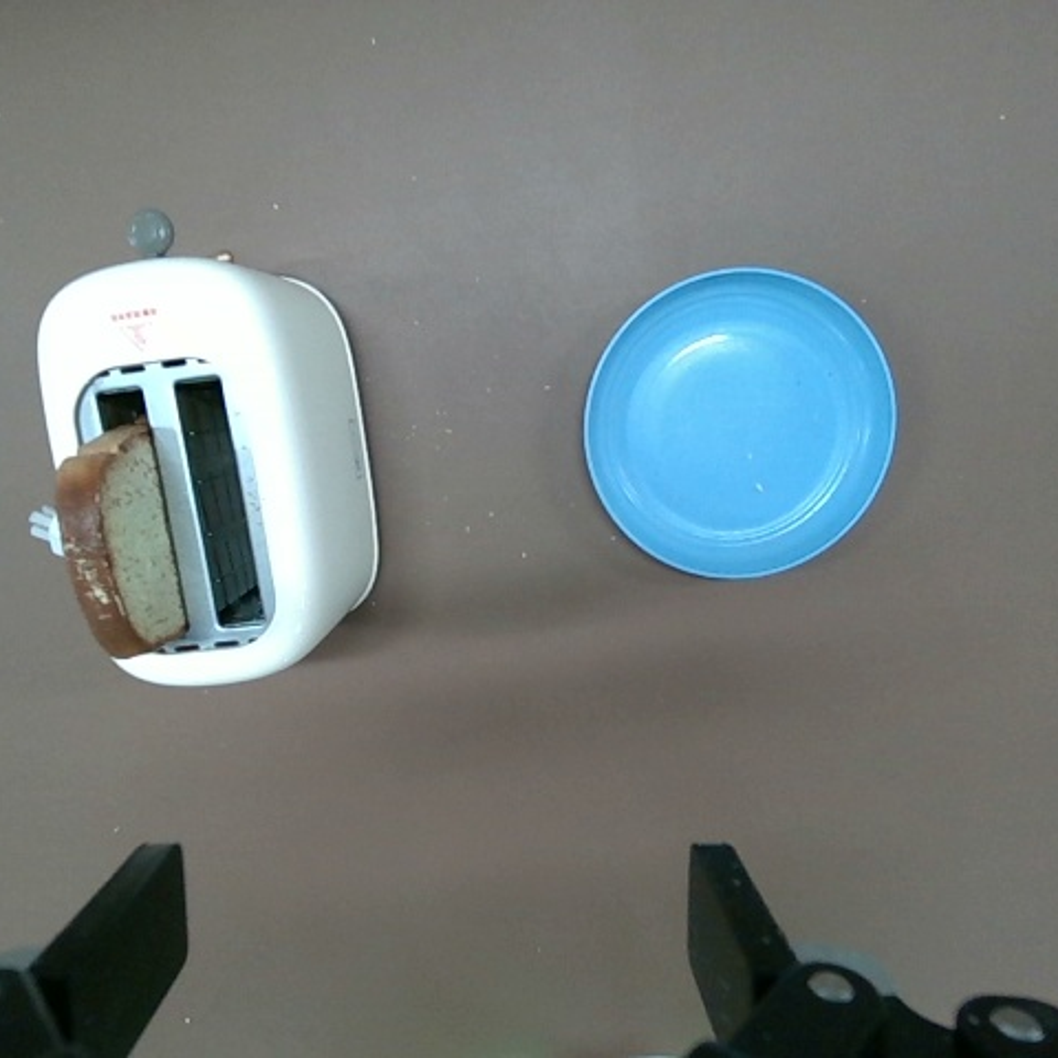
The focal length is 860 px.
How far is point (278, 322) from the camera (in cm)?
43.9
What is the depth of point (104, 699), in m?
0.638
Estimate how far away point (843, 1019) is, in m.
0.097
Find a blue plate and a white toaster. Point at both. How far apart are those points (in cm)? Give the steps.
Blue plate: at (741, 422), depth ~ 56.5 cm
White toaster: at (289, 488), depth ~ 43.7 cm
Difference across the image ~ 27.3 cm
Depth difference = 56.5 - 43.7 = 12.8 cm
Distance = sqrt(difference across the image**2 + depth difference**2) = sqrt(27.3**2 + 12.8**2) = 30.2 cm
